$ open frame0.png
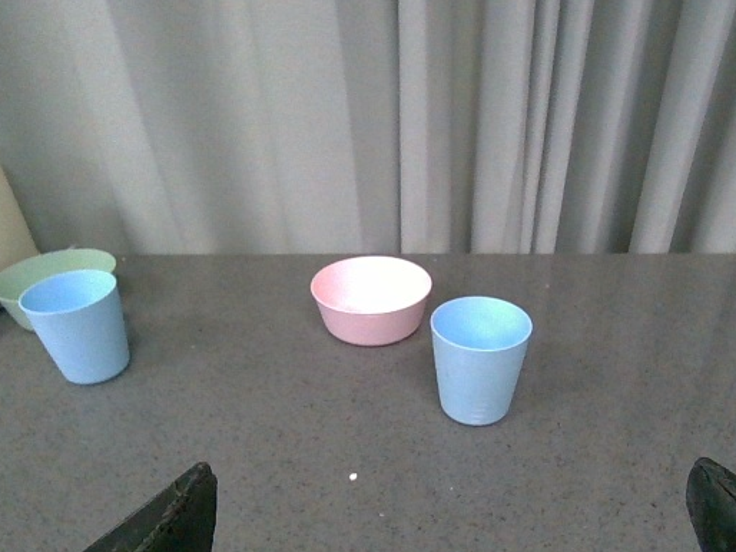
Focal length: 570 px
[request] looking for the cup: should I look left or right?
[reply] Right
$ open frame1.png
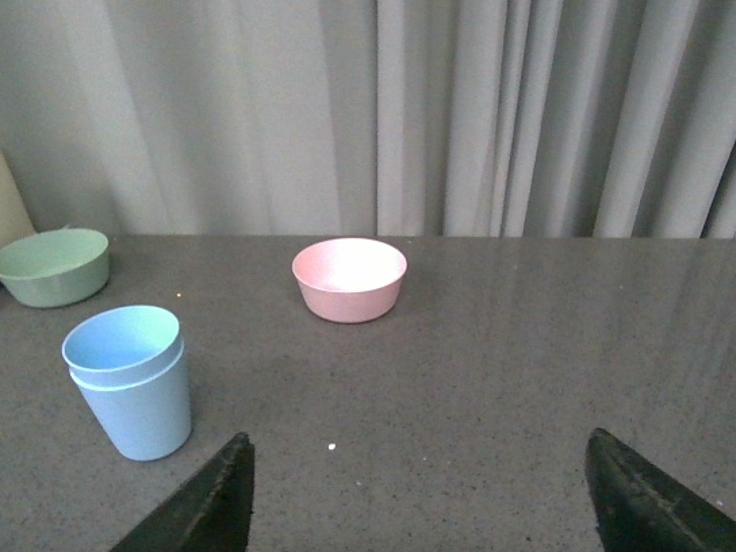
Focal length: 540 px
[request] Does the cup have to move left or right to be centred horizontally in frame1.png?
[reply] Right
